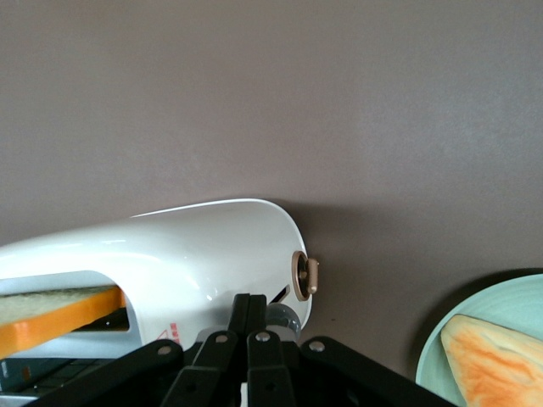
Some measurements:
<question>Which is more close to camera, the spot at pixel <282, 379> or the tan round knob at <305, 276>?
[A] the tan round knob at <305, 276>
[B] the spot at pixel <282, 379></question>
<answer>B</answer>
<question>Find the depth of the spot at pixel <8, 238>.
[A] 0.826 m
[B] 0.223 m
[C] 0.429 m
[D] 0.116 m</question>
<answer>C</answer>
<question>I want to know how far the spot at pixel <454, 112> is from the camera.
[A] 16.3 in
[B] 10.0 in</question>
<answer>B</answer>
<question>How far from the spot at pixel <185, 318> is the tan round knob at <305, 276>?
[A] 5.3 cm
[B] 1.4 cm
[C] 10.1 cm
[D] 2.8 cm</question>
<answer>C</answer>
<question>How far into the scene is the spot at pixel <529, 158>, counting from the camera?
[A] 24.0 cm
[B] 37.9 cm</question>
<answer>A</answer>
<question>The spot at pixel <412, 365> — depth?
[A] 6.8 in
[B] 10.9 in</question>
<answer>B</answer>
